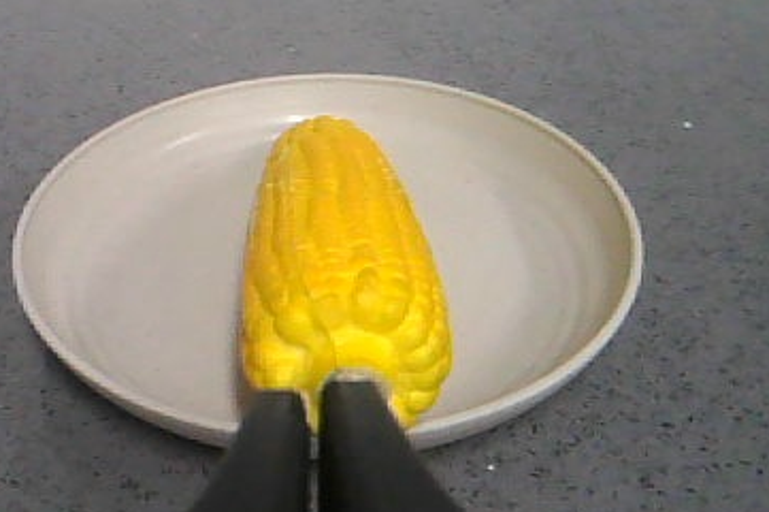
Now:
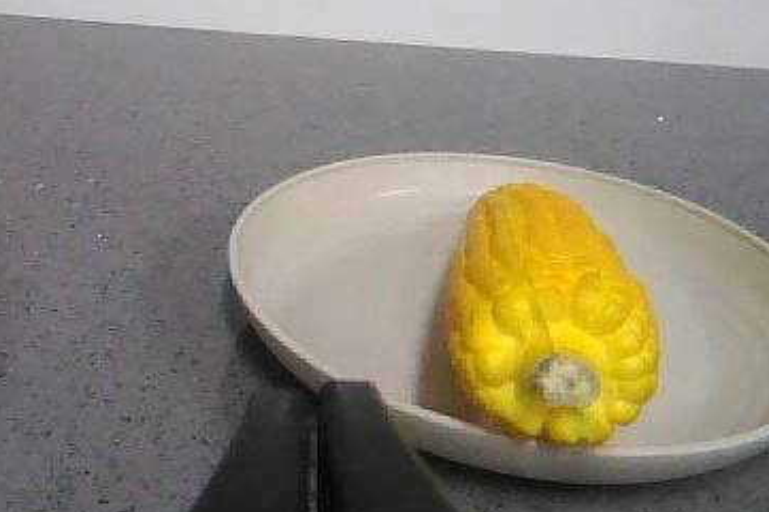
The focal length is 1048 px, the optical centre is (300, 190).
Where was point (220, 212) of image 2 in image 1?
[16, 186]
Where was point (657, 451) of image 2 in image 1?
[468, 407]
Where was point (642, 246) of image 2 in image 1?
[450, 148]
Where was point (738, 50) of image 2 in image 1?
out of view
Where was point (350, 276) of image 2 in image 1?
[154, 248]
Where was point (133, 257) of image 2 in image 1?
out of view
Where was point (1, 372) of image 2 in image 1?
out of view
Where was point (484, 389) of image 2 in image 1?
hidden
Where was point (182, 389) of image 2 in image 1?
out of view
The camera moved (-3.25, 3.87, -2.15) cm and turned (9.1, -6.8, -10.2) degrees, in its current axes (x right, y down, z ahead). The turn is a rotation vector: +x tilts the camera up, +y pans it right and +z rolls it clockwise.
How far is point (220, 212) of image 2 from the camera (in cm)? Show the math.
Same point in image 1: (16, 186)
Lens distortion: small
With the camera's turn undone = (16, 186) rotated by (-9.1, 6.8, 10.2) degrees = (134, 312)
Parallax in y = 312 − 212 = 100 px
Pixels from centre = 312 − 190 = 122 px
Depth = (focal length × move down − pixels from centre × move ahead) ÷ parallax = (1048 × 3.87 − 122 × (-2.15)) ÷ 100 = (4055.76 − (-262.3)) ÷ 100 = 4318.06 ÷ 100 = 43.2 cm
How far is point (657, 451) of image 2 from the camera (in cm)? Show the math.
Same point in image 1: (468, 407)
Lens distortion: small
With the camera's turn undone = (468, 407) rotated by (-9.1, 6.8, 10.2) degrees = (550, 636)
Parallax in y = 636 − 451 = 185 px
Pixels from centre = 636 − 190 = 446 px
Depth = (focal length × move down − pixels from centre × move ahead) ÷ parallax = (1048 × 3.87 − 446 × (-2.15)) ÷ 185 = (4055.76 − (-958.9)) ÷ 185 = 5014.66 ÷ 185 = 27.1 cm
